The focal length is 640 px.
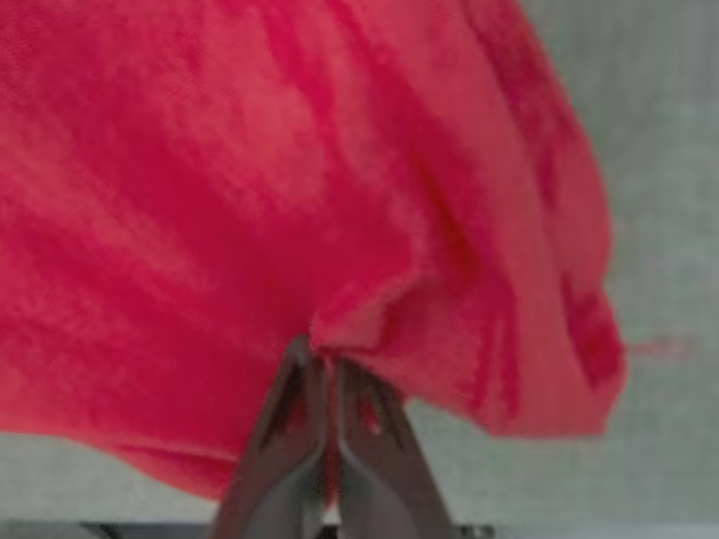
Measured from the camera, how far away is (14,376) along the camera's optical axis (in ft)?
0.395

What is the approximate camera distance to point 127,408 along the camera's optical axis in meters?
0.119

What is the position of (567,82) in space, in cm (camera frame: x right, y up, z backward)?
(3.4, 3.1, -10.8)

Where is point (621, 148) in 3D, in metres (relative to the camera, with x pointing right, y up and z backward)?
(0.044, 0.020, -0.110)

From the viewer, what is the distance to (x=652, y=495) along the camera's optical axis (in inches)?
5.06

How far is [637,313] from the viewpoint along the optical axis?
0.388ft

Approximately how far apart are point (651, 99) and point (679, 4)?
1.5 centimetres

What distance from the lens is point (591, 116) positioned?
0.358 ft

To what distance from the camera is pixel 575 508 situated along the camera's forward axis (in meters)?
0.131

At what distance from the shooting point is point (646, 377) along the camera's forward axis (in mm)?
122

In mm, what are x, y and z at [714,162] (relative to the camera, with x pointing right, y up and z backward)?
(60, 18, -110)

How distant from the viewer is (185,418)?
11.9cm

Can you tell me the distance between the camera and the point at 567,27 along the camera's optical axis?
105 mm
